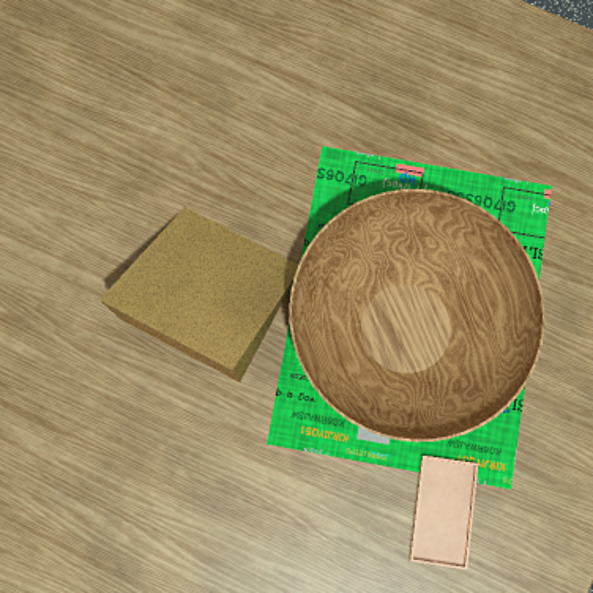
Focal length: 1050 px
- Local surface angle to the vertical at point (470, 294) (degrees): 46 deg
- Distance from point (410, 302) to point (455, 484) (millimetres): 191mm
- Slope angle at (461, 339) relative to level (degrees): 39 deg
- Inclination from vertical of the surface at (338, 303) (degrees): 46 deg
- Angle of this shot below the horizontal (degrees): 80 deg
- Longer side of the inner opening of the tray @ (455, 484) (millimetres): 99mm
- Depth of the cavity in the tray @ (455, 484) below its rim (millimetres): 8mm
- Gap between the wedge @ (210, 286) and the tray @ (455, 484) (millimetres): 199mm
